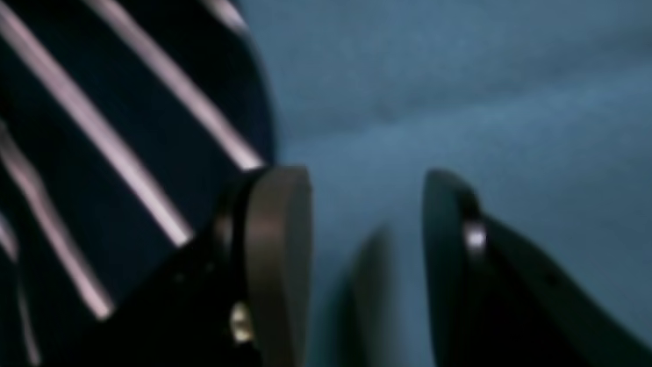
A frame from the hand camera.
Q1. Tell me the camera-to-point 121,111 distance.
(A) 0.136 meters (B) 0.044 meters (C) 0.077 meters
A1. (A)

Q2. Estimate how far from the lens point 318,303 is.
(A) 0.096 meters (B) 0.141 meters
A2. (B)

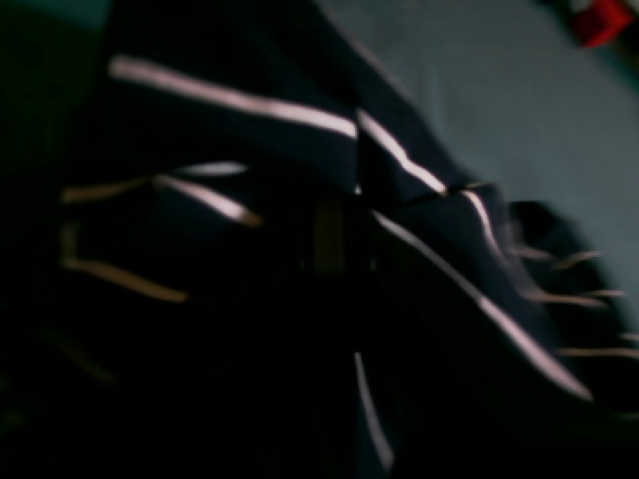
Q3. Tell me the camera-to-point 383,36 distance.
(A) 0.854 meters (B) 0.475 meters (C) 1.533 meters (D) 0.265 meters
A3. (D)

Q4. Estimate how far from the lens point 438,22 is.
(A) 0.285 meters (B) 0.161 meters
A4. (A)

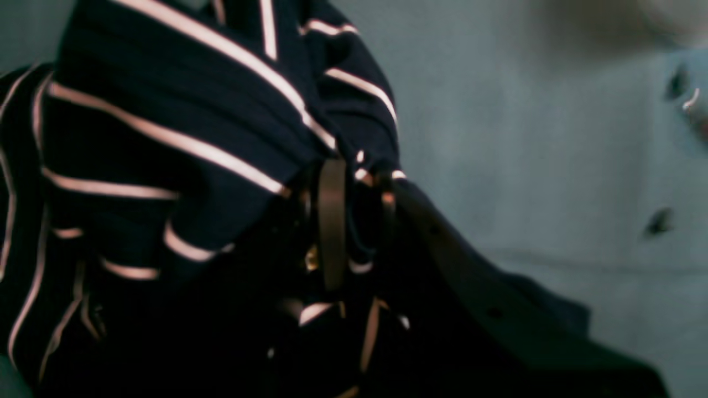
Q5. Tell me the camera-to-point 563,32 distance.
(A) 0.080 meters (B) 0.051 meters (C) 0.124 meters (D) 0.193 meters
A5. (D)

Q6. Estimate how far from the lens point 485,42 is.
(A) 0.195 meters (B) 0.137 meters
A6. (A)

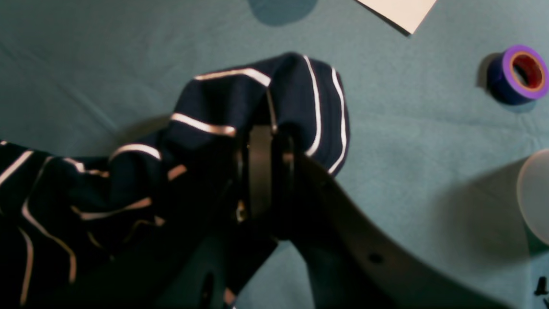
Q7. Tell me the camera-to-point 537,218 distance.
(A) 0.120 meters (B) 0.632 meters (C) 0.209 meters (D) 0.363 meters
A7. (C)

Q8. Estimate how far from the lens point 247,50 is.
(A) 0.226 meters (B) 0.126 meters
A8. (A)

